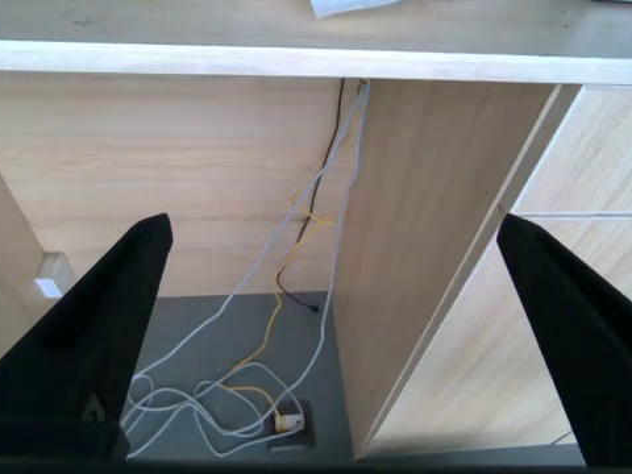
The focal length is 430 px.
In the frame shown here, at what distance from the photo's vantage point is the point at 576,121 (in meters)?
0.317

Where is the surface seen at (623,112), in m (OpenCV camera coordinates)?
(0.214, -0.086, 0.315)

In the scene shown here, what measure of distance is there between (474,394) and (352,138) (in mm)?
533

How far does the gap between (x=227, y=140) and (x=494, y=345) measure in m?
0.636

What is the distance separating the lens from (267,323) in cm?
126.4

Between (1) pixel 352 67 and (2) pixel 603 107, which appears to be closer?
(1) pixel 352 67

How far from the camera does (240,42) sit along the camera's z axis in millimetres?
251

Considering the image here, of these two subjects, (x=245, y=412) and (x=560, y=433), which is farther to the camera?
(x=245, y=412)

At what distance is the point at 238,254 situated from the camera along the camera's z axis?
1.190 metres

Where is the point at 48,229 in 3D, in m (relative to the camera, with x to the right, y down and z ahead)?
(-0.643, -0.017, 1.063)

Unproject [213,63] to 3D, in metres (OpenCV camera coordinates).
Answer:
(-0.056, -0.096, 0.248)

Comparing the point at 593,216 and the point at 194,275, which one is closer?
the point at 593,216

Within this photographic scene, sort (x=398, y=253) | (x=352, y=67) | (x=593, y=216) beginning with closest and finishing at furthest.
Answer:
(x=352, y=67), (x=593, y=216), (x=398, y=253)

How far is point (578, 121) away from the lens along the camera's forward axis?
31.7 centimetres

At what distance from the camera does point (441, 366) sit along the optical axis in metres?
0.632

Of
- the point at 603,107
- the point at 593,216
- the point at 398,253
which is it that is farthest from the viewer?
the point at 398,253

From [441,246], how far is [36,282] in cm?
97.6

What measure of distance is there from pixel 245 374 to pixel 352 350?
0.316 meters

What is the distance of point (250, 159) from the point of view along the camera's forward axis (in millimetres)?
967

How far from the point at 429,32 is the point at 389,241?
48.8cm

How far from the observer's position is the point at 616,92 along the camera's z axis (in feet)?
0.983

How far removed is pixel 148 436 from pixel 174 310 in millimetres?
346

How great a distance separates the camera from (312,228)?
1133 millimetres
